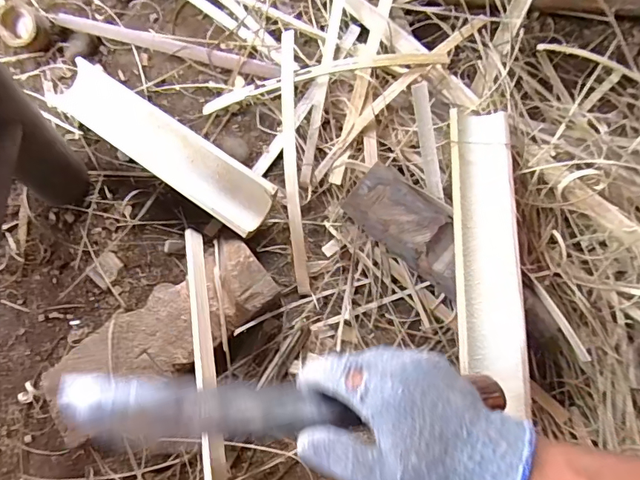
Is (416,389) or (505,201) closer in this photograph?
(416,389)

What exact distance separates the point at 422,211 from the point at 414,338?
16.0cm

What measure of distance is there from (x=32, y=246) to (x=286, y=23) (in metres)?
0.478

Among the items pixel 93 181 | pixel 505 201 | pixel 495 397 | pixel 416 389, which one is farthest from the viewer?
pixel 93 181

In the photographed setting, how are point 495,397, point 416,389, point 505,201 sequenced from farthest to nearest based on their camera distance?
point 505,201 > point 495,397 > point 416,389

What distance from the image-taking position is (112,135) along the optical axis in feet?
1.931

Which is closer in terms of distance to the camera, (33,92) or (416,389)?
(416,389)

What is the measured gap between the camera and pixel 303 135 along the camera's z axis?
2.024ft

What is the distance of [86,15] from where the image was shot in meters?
0.642

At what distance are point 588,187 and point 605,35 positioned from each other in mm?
303

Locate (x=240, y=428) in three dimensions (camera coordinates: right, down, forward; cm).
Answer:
(-5.3, 12.4, 29.2)

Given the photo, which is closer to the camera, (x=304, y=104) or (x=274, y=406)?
(x=274, y=406)

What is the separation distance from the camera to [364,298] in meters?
0.580

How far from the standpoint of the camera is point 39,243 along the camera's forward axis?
57.6 centimetres

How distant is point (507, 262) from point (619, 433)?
24.3 centimetres

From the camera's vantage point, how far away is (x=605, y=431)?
56.0cm

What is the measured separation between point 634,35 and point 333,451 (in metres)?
0.761

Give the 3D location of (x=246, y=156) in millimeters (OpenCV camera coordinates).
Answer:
(-102, -114, 613)

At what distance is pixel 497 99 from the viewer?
577 millimetres

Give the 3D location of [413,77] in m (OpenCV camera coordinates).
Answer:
(0.118, -0.210, 0.605)

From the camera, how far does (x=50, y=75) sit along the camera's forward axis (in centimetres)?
62.5

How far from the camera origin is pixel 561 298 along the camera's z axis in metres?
0.577

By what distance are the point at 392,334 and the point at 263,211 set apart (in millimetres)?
222
